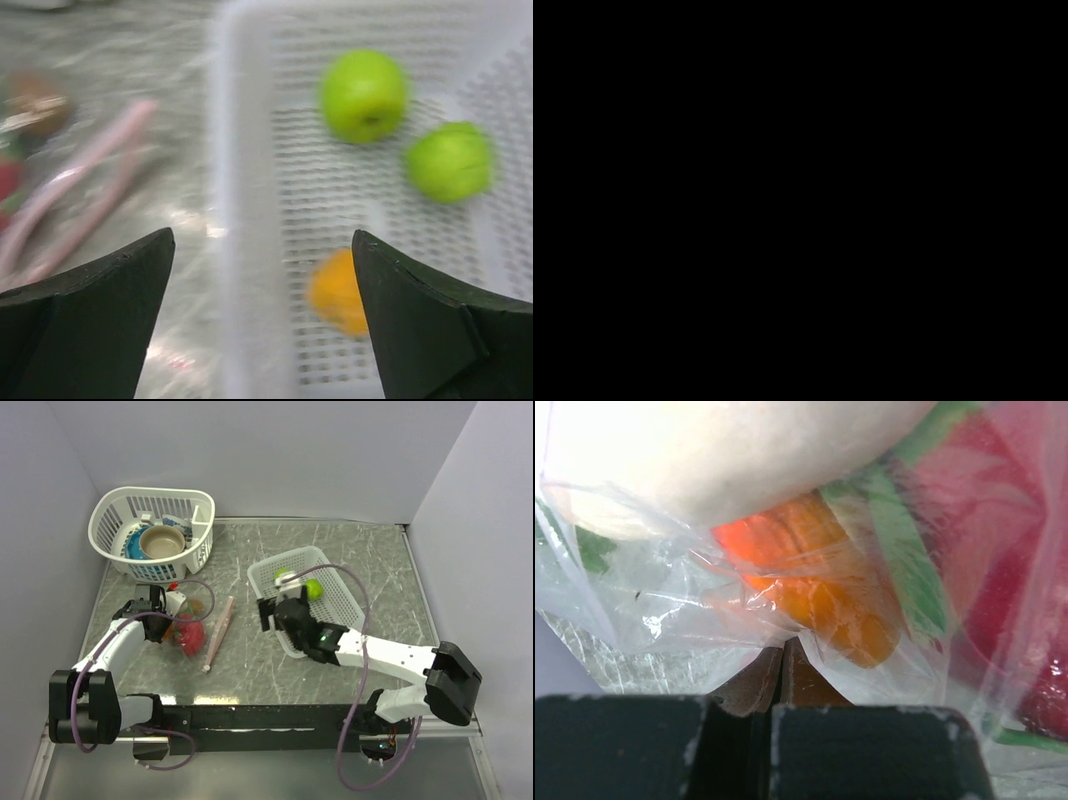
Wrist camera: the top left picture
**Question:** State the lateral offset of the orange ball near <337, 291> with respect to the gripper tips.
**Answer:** Probably 5.6 cm to the right.

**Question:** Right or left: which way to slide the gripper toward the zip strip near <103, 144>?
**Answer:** For the zip strip near <103, 144>, it's left.

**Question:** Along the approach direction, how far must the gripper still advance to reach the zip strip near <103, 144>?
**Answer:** Approx. 15.8 cm.

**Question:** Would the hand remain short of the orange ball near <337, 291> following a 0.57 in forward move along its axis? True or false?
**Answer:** True

